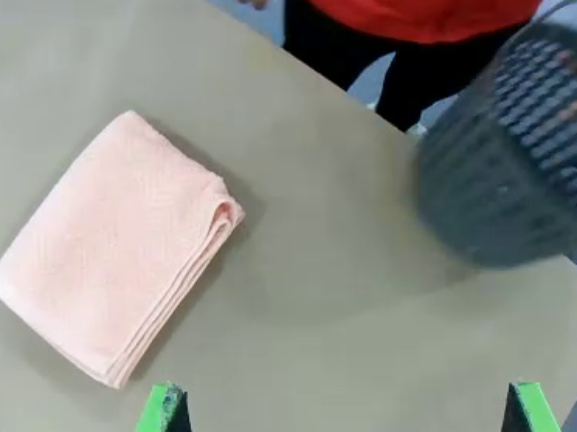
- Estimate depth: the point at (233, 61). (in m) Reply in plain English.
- From the viewpoint of this photo, the point at (233, 61) is 0.717 meters away.
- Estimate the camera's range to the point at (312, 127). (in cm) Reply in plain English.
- Along the camera's viewing axis, the point at (312, 127) is 70.1 centimeters out.
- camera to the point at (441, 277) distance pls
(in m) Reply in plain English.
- Relative to the camera, the point at (441, 277) sits at a depth of 0.664 meters.
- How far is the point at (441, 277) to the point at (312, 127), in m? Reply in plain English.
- Measured point to point, the point at (441, 277) and the point at (312, 127) are 0.247 meters apart.
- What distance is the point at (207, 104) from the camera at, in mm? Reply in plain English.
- The distance between the lens and the point at (207, 104) is 698 millimeters.
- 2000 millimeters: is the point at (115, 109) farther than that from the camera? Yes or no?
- No
